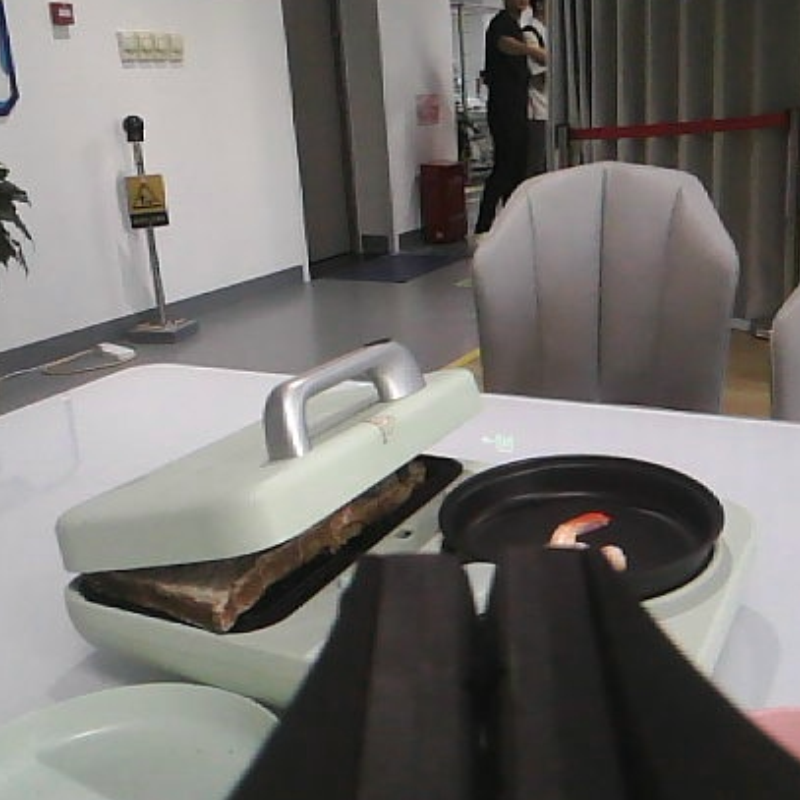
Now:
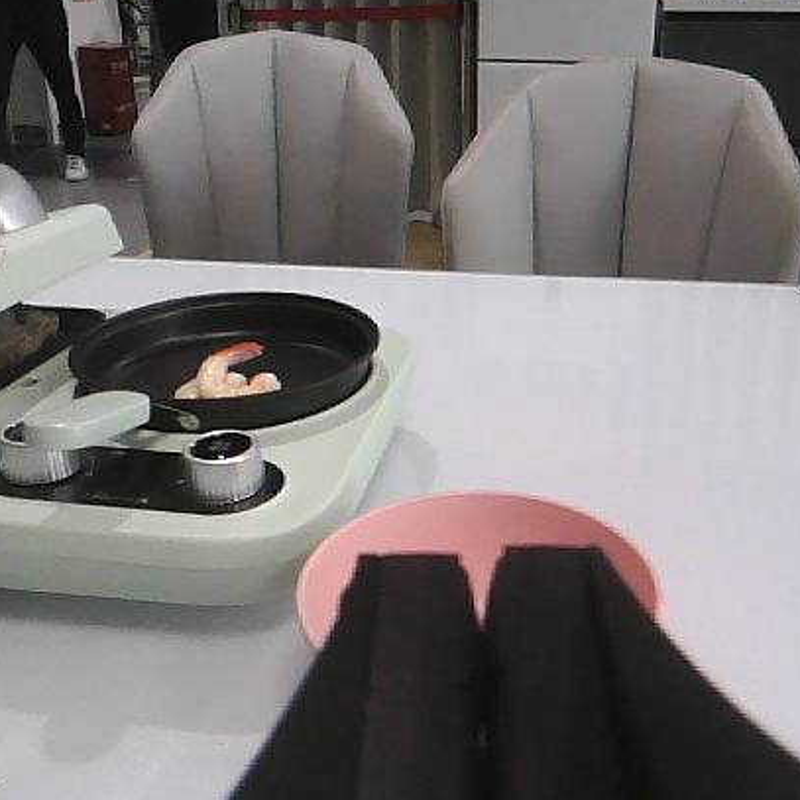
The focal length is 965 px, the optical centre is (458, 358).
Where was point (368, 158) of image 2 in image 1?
[691, 283]
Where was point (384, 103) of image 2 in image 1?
[710, 230]
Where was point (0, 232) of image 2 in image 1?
[389, 400]
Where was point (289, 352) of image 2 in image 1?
[634, 521]
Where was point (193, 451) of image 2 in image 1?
hidden
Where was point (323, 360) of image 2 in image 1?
[667, 535]
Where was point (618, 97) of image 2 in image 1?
out of view
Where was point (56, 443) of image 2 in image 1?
hidden
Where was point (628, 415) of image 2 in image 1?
out of view
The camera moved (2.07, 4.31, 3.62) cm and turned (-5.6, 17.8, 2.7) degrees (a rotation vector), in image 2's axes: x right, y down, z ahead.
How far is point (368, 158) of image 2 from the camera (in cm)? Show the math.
Same point in image 1: (691, 283)
Lens distortion: small
Corrected for the turn = (691, 283) rotated by (5.6, -17.8, -2.7) degrees = (382, 186)
Disparity in y = 186 - 158 = 28 px
Pixels from centre = 186 - 358 = -172 px
Depth = (focal length * move down - pixels from centre * move ahead) / disparity = (965 * 4.31 - (-172) * 3.62) / 28 = (4159.15 - (-622.64)) / 28 = 4781.79 / 28 = 170.8 cm
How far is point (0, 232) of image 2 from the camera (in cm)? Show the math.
Same point in image 1: (389, 400)
Lens distortion: small
Corrected for the turn = (389, 400) rotated by (5.6, -17.8, -2.7) degrees = (70, 315)
Disparity in y = 315 - 232 = 83 px
Pixels from centre = 315 - 358 = -43 px
Depth = (focal length * move down - pixels from centre * move ahead) / disparity = (965 * 4.31 - (-43) * 3.62) / 83 = (4159.15 - (-155.66)) / 83 = 4314.81 / 83 = 52.0 cm
